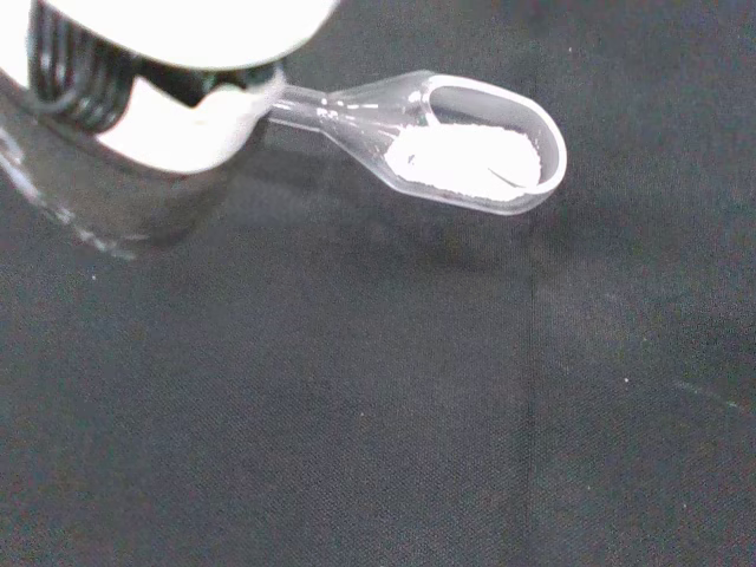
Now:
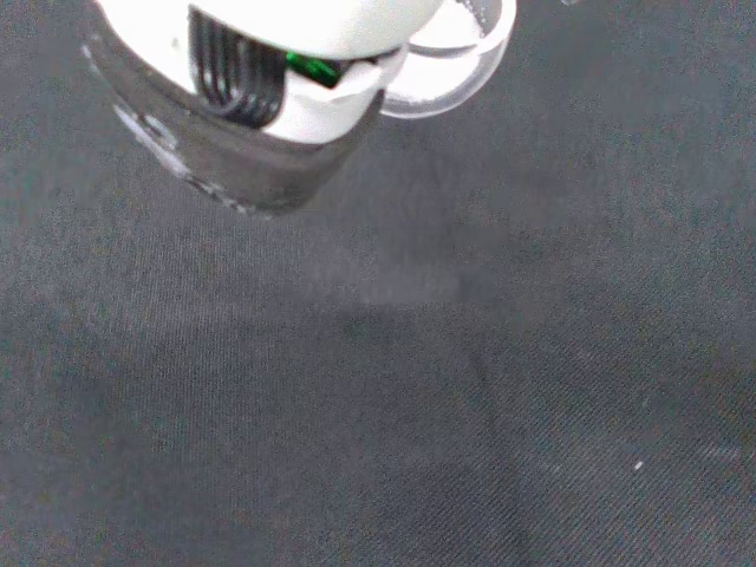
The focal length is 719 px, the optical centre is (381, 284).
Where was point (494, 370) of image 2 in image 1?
[545, 289]
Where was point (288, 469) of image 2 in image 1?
[383, 323]
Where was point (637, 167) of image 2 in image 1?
[704, 153]
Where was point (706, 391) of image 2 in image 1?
[698, 341]
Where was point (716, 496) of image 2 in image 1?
[680, 414]
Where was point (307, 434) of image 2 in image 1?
[400, 302]
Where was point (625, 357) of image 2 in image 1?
[646, 302]
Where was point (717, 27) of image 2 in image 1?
out of view
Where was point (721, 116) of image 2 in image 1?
out of view
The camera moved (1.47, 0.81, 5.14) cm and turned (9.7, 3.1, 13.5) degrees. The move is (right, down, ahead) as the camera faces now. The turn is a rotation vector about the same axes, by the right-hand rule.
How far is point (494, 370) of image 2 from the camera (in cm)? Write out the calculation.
Same point in image 1: (545, 289)
Lens distortion: small
With the camera's turn undone = (545, 289) rotated by (-9.7, -3.1, -13.5) degrees = (517, 376)
Parallax in x = 517 - 494 = 23 px
Pixels from centre = 517 - 381 = 136 px
Depth = (focal length · move right - pixels from centre · move ahead) / parallax = (719 · 1.47 - 136 · 5.14) / 23 = (1056.93 - 699.04) / 23 = 357.89 / 23 = 15.6 cm
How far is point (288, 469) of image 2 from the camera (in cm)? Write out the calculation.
Same point in image 1: (383, 323)
Lens distortion: small
With the camera's turn undone = (383, 323) rotated by (-9.7, -3.1, -13.5) degrees = (368, 449)
Parallax in x = 368 - 288 = 80 px
Pixels from centre = 368 - 381 = -13 px
Depth = (focal length · move right - pixels from centre · move ahead) / parallax = (719 · 1.47 - (-13) · 5.14) / 80 = (1056.93 - (-66.82)) / 80 = 1123.75 / 80 = 14.0 cm
